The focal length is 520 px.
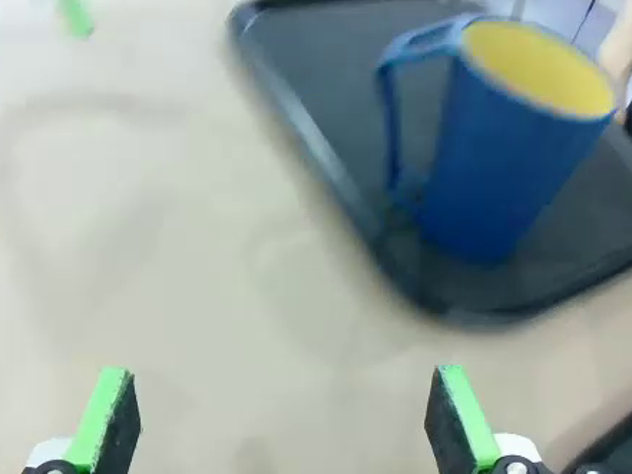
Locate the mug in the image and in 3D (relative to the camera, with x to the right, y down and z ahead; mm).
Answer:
(499, 138), at (79, -43, 212)

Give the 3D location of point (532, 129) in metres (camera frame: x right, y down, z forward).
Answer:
(0.090, -0.045, 0.200)

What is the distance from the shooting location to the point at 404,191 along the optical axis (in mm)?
308

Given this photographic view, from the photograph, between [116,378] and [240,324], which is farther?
[240,324]

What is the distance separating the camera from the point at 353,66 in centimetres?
38.2

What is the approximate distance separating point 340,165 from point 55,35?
0.284m

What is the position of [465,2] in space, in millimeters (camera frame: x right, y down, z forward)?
(154, -239, 475)

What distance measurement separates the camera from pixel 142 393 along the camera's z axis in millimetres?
220

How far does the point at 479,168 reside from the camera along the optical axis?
231mm

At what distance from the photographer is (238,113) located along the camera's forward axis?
0.339m

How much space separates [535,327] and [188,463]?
193mm

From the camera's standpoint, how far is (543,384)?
9.70 inches

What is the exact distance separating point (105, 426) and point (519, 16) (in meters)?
2.073

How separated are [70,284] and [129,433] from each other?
0.154m

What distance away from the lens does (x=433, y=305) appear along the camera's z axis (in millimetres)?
256

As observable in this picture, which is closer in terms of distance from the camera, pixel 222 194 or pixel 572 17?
pixel 222 194

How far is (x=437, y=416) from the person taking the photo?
12.9cm

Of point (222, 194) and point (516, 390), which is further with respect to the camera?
point (222, 194)
